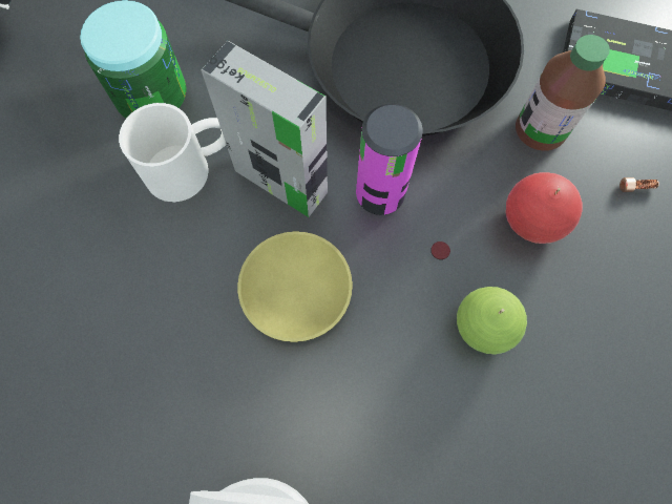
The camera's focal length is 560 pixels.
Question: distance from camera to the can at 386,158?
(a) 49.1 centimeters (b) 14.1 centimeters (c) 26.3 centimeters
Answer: a

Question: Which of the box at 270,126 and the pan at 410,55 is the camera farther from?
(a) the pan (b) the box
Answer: a

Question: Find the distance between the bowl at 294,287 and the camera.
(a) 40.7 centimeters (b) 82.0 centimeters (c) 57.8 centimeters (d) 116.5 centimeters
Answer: c

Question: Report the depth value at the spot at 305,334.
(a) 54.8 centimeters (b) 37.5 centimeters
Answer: a

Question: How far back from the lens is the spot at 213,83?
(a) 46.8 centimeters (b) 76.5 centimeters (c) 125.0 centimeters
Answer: a

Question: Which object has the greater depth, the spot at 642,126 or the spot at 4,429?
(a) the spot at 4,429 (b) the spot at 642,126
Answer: b

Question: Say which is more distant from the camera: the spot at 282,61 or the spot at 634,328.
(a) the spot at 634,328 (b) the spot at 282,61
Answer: b

